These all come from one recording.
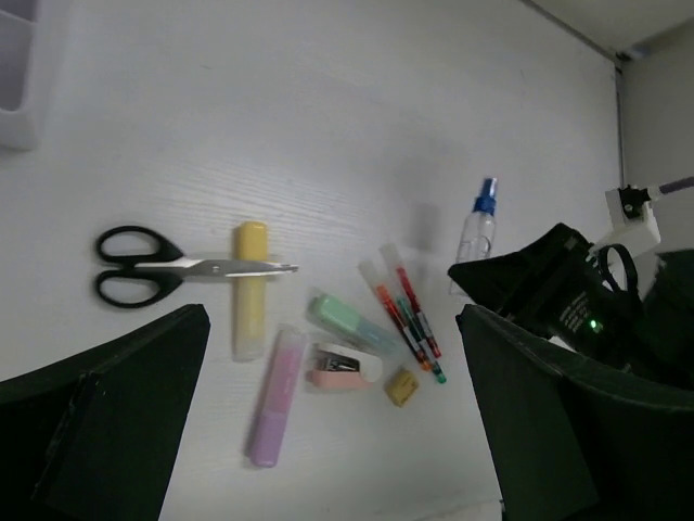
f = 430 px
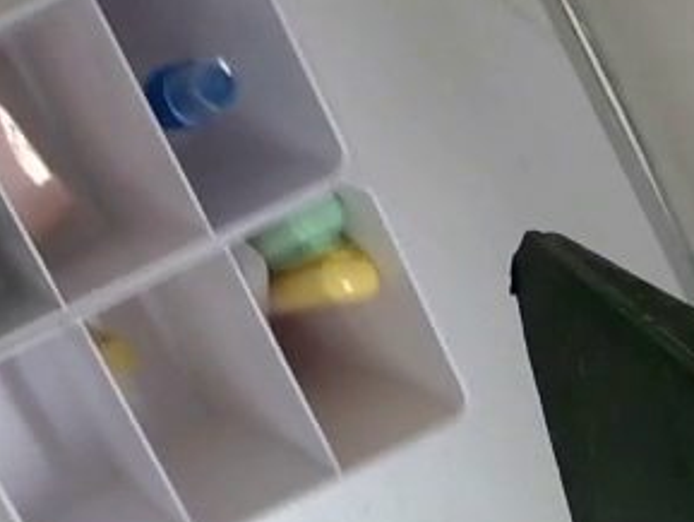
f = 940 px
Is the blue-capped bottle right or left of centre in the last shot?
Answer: Left.
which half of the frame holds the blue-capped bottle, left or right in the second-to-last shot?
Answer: Right.
